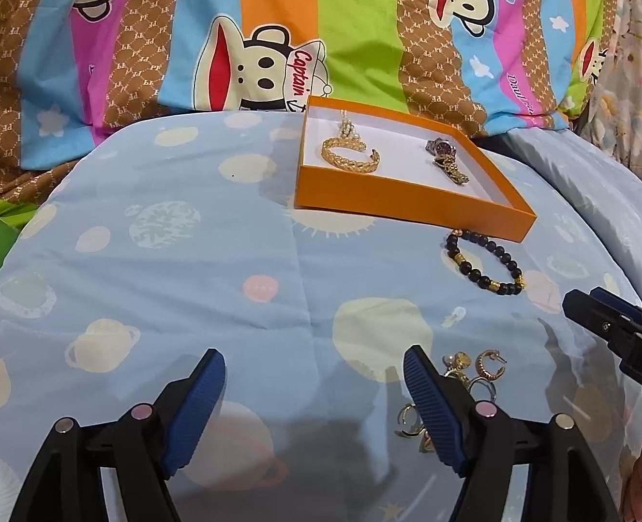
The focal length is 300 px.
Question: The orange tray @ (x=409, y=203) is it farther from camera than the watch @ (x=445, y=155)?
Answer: nope

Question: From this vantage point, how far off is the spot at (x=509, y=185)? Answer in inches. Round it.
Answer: Maybe 10 in.

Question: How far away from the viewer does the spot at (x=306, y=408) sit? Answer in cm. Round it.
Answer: Depth: 12 cm.

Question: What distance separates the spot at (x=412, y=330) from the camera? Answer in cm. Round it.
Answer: Maybe 15 cm.

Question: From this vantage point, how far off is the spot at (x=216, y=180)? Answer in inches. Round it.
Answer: I'd say 9 in.

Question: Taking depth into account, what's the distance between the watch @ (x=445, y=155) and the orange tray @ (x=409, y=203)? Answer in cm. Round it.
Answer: Roughly 15 cm in a straight line.

